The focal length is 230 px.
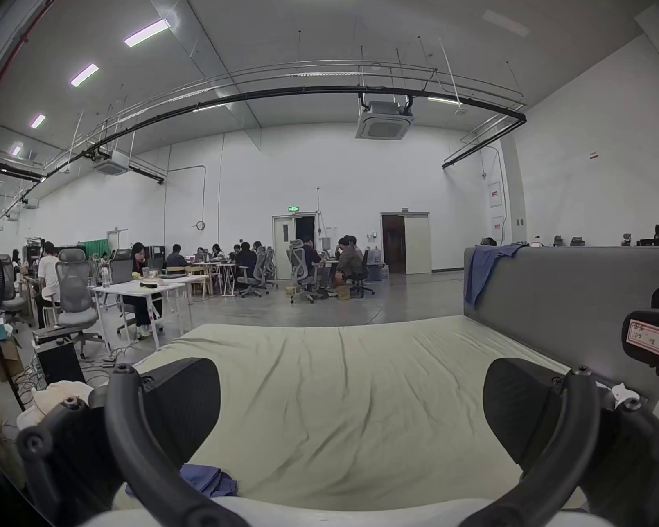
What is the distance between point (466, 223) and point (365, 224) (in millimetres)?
3786

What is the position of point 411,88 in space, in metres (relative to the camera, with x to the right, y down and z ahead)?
(2.081, -4.603, 4.708)

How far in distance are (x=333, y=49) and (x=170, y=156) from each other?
7.45 m

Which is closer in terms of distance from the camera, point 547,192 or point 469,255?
point 469,255

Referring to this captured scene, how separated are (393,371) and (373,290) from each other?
4.44 m

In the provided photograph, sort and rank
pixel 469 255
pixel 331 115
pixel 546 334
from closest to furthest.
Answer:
1. pixel 546 334
2. pixel 469 255
3. pixel 331 115

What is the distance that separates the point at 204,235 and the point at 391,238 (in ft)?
21.35

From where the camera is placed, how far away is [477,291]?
1273mm

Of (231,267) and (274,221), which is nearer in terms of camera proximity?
(231,267)

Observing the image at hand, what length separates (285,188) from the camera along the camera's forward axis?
7406 mm

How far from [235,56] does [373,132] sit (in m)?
3.67

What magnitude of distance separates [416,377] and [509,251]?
0.82 metres

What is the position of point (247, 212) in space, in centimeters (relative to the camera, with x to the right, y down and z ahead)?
(-281.0, -166.5, 746.9)

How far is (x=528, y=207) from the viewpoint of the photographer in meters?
5.81

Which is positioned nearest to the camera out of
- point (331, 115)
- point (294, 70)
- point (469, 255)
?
point (469, 255)

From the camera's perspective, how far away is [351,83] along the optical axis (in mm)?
4750

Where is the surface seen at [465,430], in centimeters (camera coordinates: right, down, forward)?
(38.6, 51.3, 50.1)

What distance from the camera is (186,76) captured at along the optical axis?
12.199 ft

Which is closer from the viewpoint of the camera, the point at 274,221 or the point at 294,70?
the point at 294,70

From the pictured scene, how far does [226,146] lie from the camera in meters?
7.30

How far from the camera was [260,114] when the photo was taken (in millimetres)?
6374

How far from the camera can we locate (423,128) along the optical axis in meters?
7.15

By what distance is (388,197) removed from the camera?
290.61 inches
